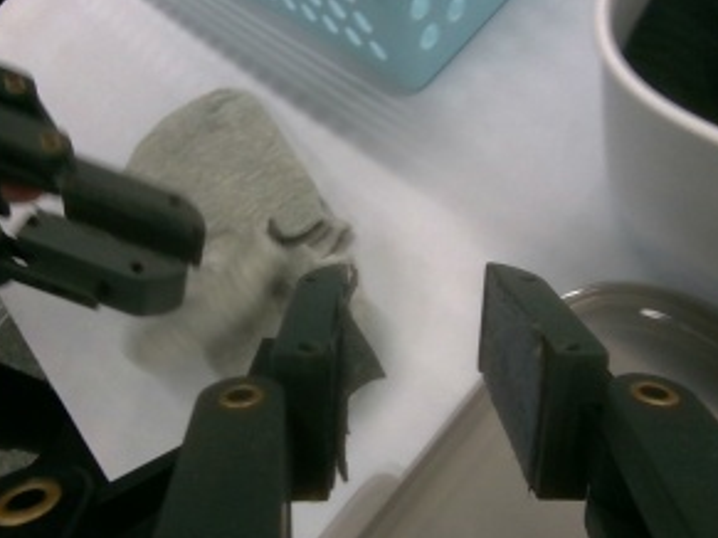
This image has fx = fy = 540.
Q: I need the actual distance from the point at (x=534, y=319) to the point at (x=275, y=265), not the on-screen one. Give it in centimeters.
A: About 13.8 cm.
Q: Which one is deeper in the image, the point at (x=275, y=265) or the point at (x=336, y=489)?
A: The point at (x=275, y=265) is the farther one.
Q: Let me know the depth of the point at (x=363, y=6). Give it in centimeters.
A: Its depth is about 18.4 cm.
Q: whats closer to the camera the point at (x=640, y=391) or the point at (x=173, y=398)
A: The point at (x=640, y=391) is closer.
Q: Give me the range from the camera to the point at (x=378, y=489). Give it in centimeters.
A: That's 16.8 cm.
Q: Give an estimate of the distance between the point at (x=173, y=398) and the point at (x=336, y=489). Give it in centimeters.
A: I'd say 7.8 cm.
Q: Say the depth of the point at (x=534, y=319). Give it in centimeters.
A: It's roughly 7.9 cm from the lens.
